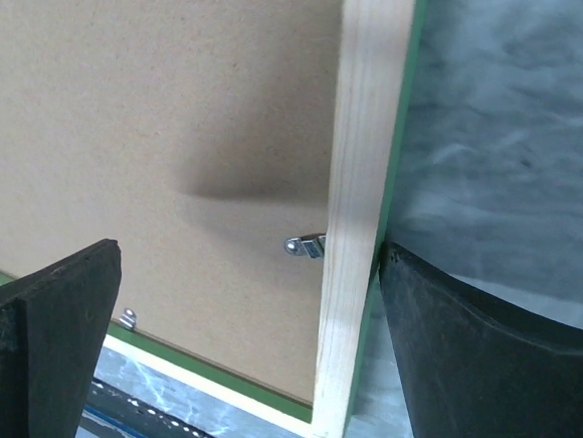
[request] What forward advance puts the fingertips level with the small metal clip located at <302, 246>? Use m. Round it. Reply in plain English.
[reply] The forward distance from the fingertips along the gripper's axis to the small metal clip located at <302, 246> is 0.01 m.
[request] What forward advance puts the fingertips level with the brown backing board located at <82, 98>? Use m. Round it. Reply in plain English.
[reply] The forward distance from the fingertips along the gripper's axis to the brown backing board located at <82, 98> is 0.06 m.
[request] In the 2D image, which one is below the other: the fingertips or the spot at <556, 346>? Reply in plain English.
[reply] In the 2D image, the spot at <556, 346> is below the fingertips.
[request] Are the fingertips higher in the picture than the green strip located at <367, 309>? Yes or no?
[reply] Yes.
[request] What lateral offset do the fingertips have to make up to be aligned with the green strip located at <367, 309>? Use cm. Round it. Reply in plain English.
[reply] To line the gripper up with the green strip located at <367, 309>, it needs to move 4 cm to the right.
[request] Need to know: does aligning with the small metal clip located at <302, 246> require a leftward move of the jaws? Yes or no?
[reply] No
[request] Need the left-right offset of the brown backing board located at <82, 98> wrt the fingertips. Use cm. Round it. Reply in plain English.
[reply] In the left-right direction, the brown backing board located at <82, 98> is displaced from the claw by 7 cm to the left.
